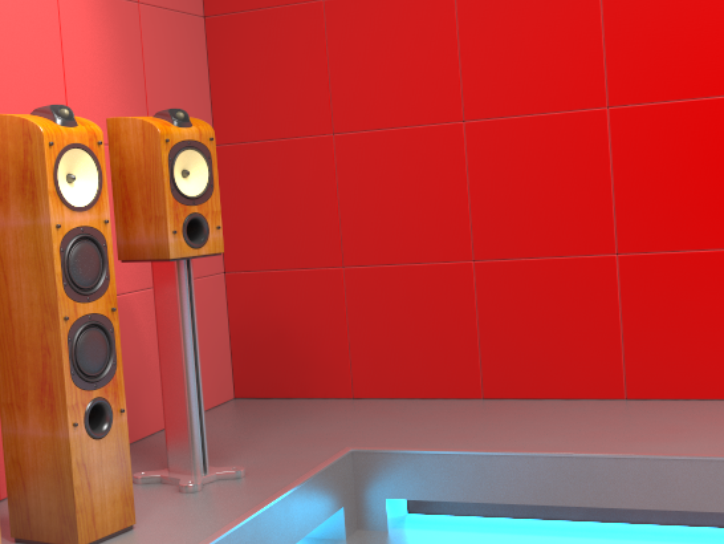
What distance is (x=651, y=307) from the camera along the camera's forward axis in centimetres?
406

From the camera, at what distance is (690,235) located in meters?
4.00

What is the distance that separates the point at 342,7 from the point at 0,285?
2.03 m

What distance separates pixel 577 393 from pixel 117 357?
75.1 inches

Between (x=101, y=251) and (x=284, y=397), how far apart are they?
1868 mm

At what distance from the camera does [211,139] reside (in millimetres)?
3276

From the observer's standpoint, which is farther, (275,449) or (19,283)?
(275,449)

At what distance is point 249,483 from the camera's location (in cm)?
327

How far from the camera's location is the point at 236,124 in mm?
4524

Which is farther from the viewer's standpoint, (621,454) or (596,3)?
(596,3)

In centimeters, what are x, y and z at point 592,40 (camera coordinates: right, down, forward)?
(78, -78, 404)

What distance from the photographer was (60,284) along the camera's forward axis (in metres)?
2.68

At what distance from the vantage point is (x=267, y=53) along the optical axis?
4452mm

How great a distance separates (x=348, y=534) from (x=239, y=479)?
0.43 m

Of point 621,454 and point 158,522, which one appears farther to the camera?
point 621,454

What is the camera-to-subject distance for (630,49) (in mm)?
4006

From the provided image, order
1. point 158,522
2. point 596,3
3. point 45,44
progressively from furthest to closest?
point 596,3 > point 45,44 > point 158,522

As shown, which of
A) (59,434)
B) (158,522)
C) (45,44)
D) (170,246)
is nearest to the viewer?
(59,434)

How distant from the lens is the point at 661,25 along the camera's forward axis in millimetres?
3967

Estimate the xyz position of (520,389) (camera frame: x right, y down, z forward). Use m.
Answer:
(0.56, 0.42, 4.24)

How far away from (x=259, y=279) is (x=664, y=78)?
166 cm

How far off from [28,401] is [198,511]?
0.55 m

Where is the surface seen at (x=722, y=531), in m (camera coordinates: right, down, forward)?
(1.01, 0.73, 3.43)
